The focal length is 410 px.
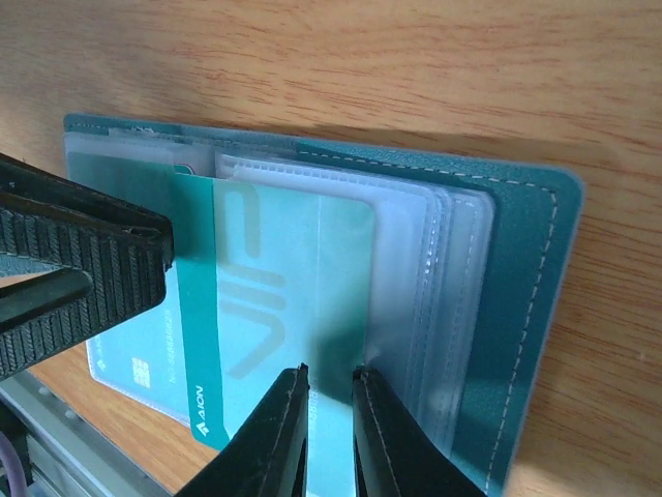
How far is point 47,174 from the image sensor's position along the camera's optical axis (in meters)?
0.107

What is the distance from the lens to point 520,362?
7.7 cm

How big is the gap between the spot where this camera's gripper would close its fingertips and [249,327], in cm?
2.6

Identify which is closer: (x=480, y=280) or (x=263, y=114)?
(x=480, y=280)

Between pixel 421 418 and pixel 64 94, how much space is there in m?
0.158

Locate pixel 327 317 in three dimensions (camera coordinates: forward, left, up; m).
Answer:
(0.092, 0.000, -0.016)

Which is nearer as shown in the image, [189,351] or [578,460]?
[578,460]

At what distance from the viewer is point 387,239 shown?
8.0cm

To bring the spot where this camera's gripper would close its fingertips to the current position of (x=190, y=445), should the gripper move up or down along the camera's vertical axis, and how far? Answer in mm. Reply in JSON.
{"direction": "down", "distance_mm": 46}

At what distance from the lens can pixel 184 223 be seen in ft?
0.351

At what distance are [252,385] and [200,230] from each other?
0.044 m

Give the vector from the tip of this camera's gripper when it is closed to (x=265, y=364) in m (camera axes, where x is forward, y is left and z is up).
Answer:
(0.010, 0.017, 0.003)

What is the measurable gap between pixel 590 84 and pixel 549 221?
0.023 metres

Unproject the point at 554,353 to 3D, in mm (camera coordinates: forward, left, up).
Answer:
(80, -45, -21)

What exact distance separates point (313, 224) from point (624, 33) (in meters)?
0.062

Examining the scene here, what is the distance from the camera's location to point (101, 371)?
153mm

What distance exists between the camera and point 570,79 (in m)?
0.068

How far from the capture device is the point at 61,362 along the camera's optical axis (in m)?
0.205

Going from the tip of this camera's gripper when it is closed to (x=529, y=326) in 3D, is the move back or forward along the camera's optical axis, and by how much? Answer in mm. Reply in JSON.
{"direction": "back", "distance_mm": 21}

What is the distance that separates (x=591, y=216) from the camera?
0.233 ft

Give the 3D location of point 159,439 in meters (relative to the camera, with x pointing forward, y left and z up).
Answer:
(0.172, 0.072, -0.083)

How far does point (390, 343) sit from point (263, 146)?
55 mm

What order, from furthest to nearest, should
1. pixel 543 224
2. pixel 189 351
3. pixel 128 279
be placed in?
pixel 189 351 > pixel 128 279 > pixel 543 224

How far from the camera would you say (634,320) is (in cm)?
7.2

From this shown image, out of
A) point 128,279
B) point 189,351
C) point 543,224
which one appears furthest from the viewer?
point 189,351

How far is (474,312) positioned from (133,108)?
4.57 inches
